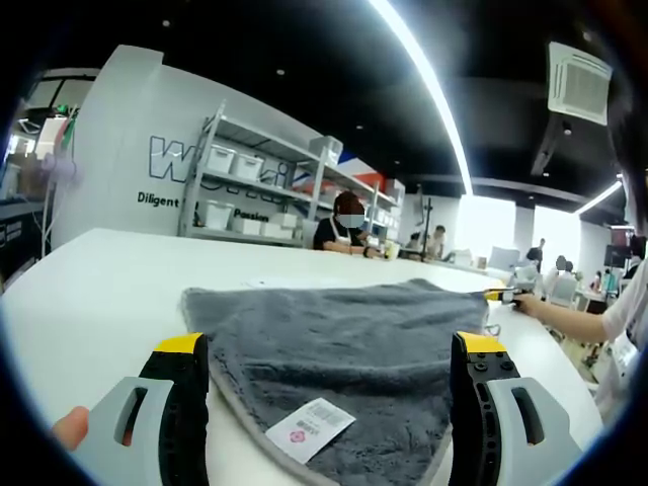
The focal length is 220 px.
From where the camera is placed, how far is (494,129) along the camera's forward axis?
2.283 metres

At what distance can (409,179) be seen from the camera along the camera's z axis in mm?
5697

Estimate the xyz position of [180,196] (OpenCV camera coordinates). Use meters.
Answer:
(-1.709, -0.534, 2.021)

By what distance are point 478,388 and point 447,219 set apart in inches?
261.14

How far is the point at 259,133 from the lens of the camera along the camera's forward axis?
205.8cm

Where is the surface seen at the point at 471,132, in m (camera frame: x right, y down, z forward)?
(2.435, -1.887, 2.689)

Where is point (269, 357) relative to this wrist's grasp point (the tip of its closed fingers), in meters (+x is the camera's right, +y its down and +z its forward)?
(-0.051, 0.054, 0.046)

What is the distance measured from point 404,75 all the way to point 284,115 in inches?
74.84

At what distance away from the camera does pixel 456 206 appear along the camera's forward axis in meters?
5.478

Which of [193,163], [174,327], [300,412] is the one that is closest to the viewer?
[300,412]

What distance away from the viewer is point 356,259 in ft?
3.961

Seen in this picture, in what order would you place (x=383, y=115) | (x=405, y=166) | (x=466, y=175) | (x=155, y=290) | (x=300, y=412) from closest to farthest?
(x=300, y=412) < (x=155, y=290) < (x=383, y=115) < (x=466, y=175) < (x=405, y=166)

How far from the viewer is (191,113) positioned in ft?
6.047

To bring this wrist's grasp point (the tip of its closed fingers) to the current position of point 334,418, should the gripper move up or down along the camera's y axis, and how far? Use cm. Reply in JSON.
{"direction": "down", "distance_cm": 7.1}

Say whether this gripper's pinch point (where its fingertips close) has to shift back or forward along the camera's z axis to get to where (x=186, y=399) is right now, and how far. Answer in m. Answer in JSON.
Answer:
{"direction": "back", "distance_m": 0.069}

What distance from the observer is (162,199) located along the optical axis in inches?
73.02

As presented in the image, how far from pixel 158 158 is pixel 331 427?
2695mm

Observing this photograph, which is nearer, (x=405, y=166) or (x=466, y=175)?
(x=466, y=175)

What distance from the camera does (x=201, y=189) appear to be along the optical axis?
2209 mm

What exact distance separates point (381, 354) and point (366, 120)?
11.880 feet

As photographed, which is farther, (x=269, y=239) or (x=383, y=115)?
(x=383, y=115)

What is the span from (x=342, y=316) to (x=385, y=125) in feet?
11.960

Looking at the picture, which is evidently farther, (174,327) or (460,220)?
(460,220)

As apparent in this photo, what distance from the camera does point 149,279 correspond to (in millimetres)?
258

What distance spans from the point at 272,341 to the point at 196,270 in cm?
28.9

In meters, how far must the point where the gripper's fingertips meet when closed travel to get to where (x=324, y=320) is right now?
0.165

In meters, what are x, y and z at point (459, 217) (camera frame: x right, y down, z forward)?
(3.804, -0.751, 5.380)
